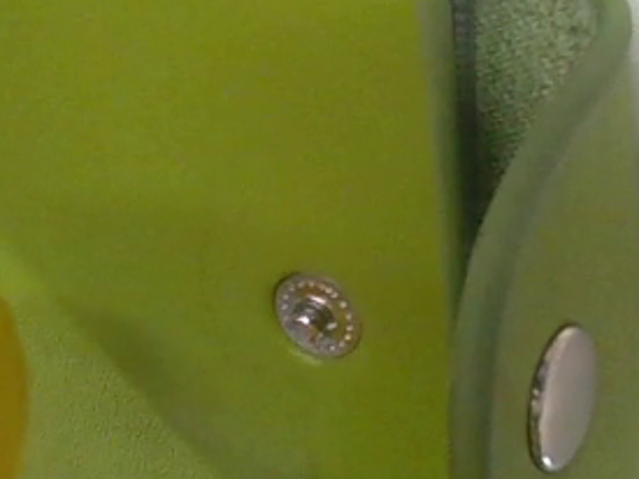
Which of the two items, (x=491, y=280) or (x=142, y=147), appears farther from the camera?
(x=142, y=147)

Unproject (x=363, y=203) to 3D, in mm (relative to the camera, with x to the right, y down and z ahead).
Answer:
(4, -3, 74)

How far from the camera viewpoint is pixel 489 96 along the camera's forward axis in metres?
0.08

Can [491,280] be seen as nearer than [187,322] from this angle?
Yes

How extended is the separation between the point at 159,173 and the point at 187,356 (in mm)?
19

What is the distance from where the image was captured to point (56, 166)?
9.0 centimetres

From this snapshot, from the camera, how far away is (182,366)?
92 millimetres

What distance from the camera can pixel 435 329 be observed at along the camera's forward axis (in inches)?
2.98

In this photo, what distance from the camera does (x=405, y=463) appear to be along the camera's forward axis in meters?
0.08

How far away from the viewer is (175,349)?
0.09 metres

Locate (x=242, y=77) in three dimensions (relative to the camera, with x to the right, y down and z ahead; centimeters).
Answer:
(-0.6, -1.3, 7.5)

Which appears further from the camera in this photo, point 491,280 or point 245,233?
point 245,233

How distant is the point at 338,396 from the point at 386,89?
0.097 feet

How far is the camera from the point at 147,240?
8.8 centimetres

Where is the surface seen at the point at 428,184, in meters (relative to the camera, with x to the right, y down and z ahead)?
(0.008, -0.004, 0.071)

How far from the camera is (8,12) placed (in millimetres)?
85

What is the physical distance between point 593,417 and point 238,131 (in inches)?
1.44

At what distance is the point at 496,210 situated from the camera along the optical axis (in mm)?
61

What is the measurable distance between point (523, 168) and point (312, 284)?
2.4 centimetres

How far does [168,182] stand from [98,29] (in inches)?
0.59

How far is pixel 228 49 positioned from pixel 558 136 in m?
0.03
